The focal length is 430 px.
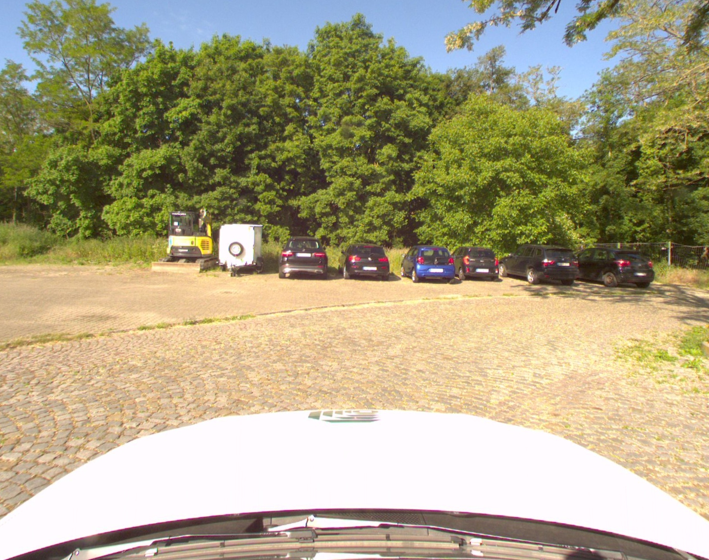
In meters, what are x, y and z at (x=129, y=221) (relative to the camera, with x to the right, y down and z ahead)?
(-13.62, -3.49, 25.10)

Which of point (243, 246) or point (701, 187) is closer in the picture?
point (243, 246)

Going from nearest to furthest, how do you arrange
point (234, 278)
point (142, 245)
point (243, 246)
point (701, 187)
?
point (234, 278), point (243, 246), point (142, 245), point (701, 187)

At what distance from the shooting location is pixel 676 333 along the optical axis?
29.1 ft

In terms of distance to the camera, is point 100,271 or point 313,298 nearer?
point 313,298

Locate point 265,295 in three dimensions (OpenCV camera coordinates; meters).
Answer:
(-2.46, 0.40, 11.74)

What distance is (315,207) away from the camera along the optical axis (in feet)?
102

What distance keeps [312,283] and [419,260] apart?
4513mm

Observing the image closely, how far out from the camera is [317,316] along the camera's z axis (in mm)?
8763

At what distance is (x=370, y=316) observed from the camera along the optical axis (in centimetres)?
899

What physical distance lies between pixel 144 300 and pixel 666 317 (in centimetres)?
1245

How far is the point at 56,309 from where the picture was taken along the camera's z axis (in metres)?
8.79

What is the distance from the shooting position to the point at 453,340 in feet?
23.0

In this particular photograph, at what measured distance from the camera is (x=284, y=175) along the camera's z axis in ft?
97.9

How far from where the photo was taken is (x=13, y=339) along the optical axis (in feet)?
20.0

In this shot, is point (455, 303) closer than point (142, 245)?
Yes

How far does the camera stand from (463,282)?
17.4 m

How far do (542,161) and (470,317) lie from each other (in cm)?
1965

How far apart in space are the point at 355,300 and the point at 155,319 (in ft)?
15.9

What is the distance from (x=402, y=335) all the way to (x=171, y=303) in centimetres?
574

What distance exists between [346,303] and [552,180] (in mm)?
19383

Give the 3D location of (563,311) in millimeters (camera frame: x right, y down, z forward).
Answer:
(5042, 738, 10721)

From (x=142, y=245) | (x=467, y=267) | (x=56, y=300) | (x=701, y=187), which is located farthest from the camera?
(x=701, y=187)
